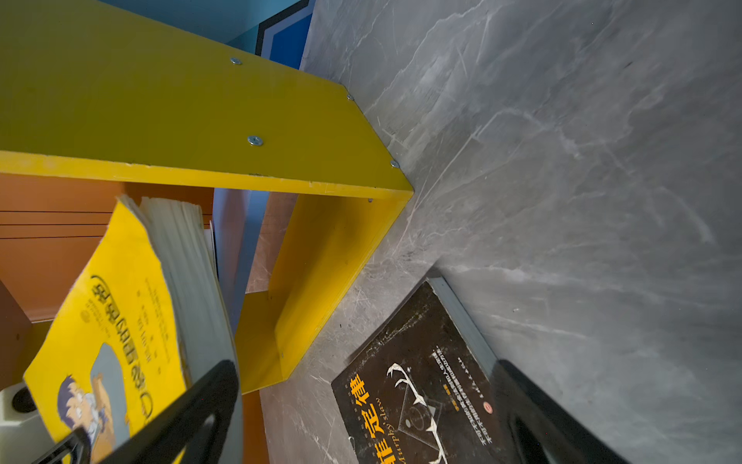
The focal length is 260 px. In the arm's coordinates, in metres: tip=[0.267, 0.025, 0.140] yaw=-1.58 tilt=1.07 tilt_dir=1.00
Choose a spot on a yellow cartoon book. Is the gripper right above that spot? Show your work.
Yellow cartoon book: pixel (140, 332)
Going straight down, the gripper lands at: (529, 312)
Offset right in the image ≈ -0.134 m
Offset up in the image ≈ -0.010 m
Image right, in the arm's axes = (cos(yaw), sin(yaw)) = (cos(-1.58), sin(-1.58)) = (-0.009, -1.000)
Image up, in the arm's axes = (-sin(yaw), cos(yaw)) = (1.000, -0.009)
Move = offset right × image right + offset up × image up = -0.134 × (-0.009, -1.000) + (-0.010) × (1.000, -0.009) = (-0.009, 0.134) m
New position = tip + move = (0.267, 0.025) + (-0.009, 0.134) = (0.258, 0.159) m
Length of the move = √((-0.009)² + 0.134²) = 0.134 m
Lined up (within 0.02 m)? 0.134 ≥ 0.02, so no
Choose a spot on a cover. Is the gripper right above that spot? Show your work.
Cover: pixel (104, 379)
Going straight down, the gripper lands at: (529, 312)
Offset right in the image ≈ -0.188 m
Offset up in the image ≈ -0.054 m
Image right, in the arm's axes = (cos(yaw), sin(yaw)) = (cos(-1.58), sin(-1.58)) = (-0.009, -1.000)
Image up, in the arm's axes = (-sin(yaw), cos(yaw)) = (1.000, -0.009)
Move = offset right × image right + offset up × image up = -0.188 × (-0.009, -1.000) + (-0.054) × (1.000, -0.009) = (-0.052, 0.188) m
New position = tip + move = (0.267, 0.025) + (-0.052, 0.188) = (0.215, 0.213) m
Length of the move = √((-0.052)² + 0.188²) = 0.195 m
Lined up (within 0.02 m)? 0.195 ≥ 0.02, so no
